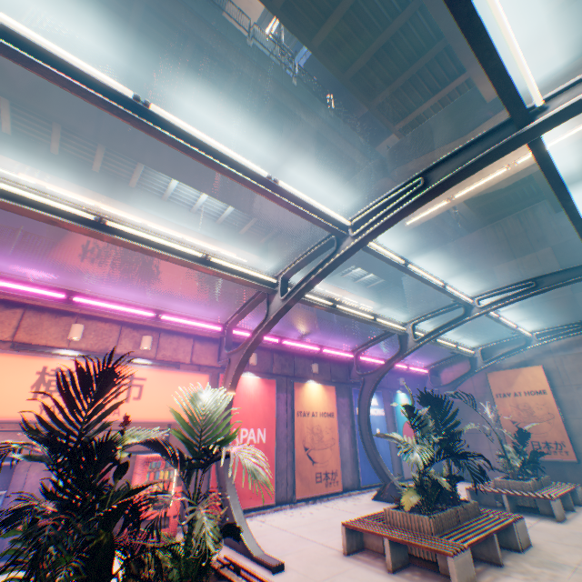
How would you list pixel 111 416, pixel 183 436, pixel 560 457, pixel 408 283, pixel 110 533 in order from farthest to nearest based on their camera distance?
1. pixel 408 283
2. pixel 560 457
3. pixel 111 416
4. pixel 183 436
5. pixel 110 533

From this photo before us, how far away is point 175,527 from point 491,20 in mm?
17222

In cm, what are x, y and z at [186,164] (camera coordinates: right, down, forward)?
(-486, -592, 1357)

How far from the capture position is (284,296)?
8.23 metres

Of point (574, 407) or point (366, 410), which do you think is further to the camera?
point (574, 407)

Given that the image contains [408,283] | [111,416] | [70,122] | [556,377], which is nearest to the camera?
[111,416]

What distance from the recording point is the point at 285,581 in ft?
18.3

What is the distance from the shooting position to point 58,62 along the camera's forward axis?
3.85 m

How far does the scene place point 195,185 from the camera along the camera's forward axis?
1473 cm

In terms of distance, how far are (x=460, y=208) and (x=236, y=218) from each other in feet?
67.5

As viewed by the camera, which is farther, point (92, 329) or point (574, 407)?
point (574, 407)

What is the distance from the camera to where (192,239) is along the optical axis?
18875 millimetres

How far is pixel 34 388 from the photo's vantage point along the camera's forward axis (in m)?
7.44

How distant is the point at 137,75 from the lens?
38.0 ft

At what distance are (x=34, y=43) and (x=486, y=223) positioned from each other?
77.2ft

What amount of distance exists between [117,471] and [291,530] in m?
7.16

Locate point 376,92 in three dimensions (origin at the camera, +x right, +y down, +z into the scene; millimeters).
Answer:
(3678, -8503, 12453)

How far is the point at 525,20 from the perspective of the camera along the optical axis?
8.91m

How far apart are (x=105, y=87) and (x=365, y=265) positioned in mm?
19803

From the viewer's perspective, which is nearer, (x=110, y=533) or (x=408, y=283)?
(x=110, y=533)

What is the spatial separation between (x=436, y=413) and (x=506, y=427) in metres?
10.8

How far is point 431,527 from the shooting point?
6.17m

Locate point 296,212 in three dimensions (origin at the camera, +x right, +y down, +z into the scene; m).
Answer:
(0.11, -1.66, 6.14)
